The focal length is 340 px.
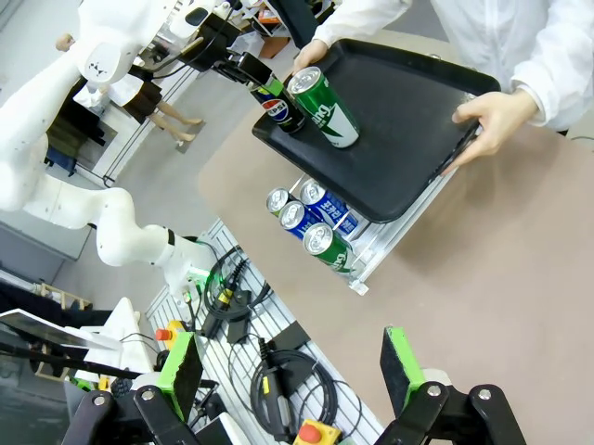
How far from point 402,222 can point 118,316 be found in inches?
43.60

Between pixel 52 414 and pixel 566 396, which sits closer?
pixel 566 396

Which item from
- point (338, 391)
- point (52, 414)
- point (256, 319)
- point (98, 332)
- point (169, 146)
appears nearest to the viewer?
point (338, 391)

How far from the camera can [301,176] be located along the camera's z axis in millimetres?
798

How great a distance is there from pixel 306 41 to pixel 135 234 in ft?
7.301

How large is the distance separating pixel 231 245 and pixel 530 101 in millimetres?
902

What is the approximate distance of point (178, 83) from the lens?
407.7 centimetres

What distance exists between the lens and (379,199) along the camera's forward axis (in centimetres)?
47.7

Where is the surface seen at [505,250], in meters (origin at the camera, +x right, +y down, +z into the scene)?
(0.333, 0.033, 0.471)

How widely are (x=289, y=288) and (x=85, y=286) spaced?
372.5cm

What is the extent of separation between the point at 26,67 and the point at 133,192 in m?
2.229

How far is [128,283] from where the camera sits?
2802 mm

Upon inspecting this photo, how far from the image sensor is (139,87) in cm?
274.2

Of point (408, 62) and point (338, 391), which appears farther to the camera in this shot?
point (338, 391)

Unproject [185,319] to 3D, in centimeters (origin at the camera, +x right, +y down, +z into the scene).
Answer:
(-36.2, 28.9, 103.0)

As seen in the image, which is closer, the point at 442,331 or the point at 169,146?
the point at 442,331

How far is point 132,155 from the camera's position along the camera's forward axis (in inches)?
163.79

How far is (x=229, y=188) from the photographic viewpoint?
0.940 m

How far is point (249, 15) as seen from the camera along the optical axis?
10.060 feet

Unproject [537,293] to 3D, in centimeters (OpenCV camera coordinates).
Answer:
(36.3, 9.6, 41.4)

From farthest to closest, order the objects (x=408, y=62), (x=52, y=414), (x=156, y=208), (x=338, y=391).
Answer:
(x=156, y=208)
(x=52, y=414)
(x=338, y=391)
(x=408, y=62)

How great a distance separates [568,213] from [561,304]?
0.492 ft

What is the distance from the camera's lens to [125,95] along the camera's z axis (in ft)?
8.840
